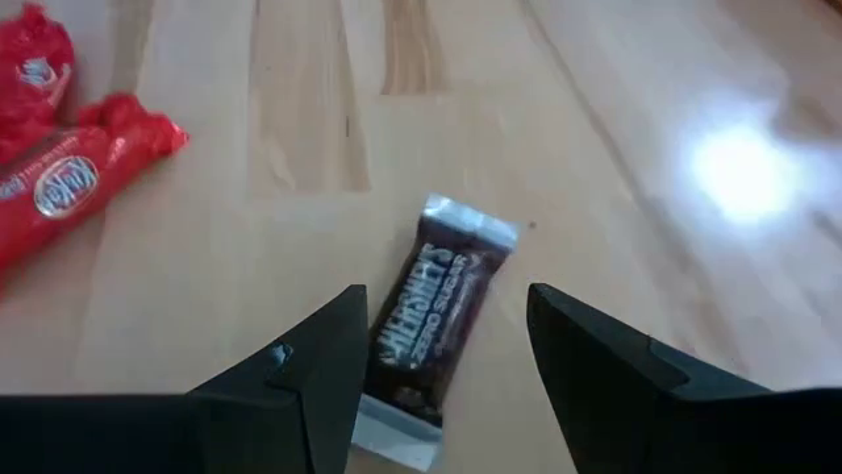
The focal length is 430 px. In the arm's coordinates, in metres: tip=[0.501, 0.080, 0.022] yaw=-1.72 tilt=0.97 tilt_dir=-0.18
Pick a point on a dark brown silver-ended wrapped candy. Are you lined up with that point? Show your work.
Dark brown silver-ended wrapped candy: at (432, 316)
Spot straight below the gripper: (456, 325)
Offset right in the image ≈ -0.007 m
Offset up in the image ≈ 0.002 m
Image right, in the arm's axes = (cos(yaw), sin(yaw)) = (cos(-1.72), sin(-1.72)) = (-0.149, -0.989)
Image up, in the arm's axes = (-sin(yaw), cos(yaw)) = (0.989, -0.149)
Move = offset right × image right + offset up × image up = -0.007 × (-0.149, -0.989) + 0.002 × (0.989, -0.149) = (0.003, 0.007) m
New position = tip + move = (0.501, 0.080) + (0.003, 0.007) = (0.504, 0.087) m
Distance to move = √(0.003² + 0.007²) = 0.008 m
Lined up (within 0.02 m)? 0.008 < 0.02, so yes
